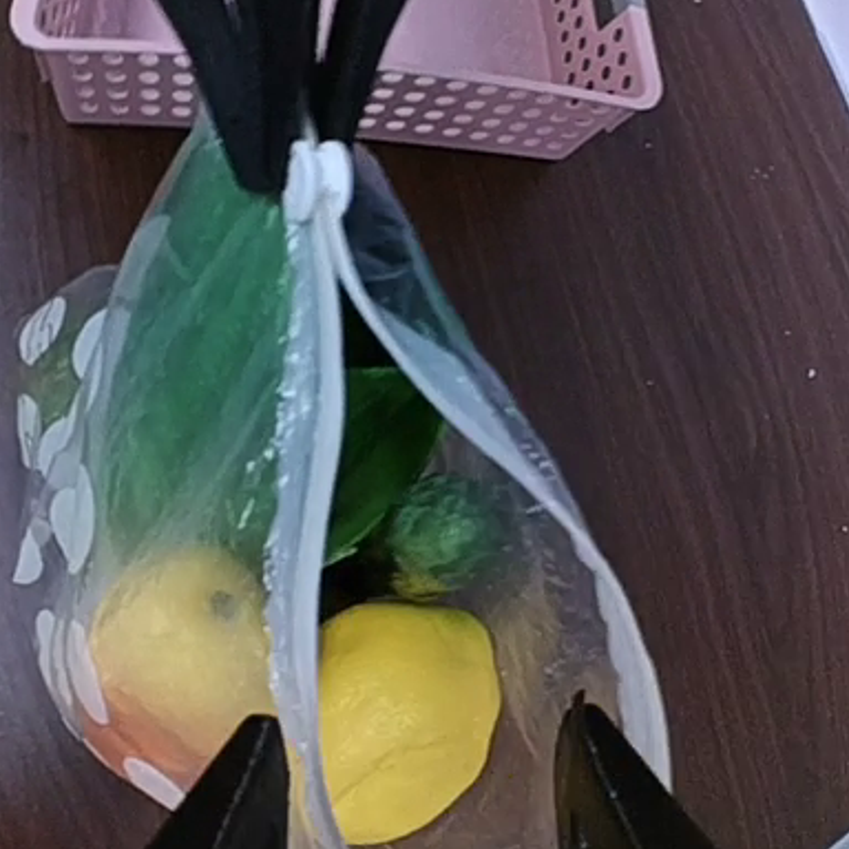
Lateral offset, tool tip to the yellow lemon at 410,686?
Answer:
Just about 0.3 centimetres to the left.
How far does the hand need to go straight ahead to be even with the yellow lemon at 410,686?
Answer:
I'd say 6.6 centimetres.
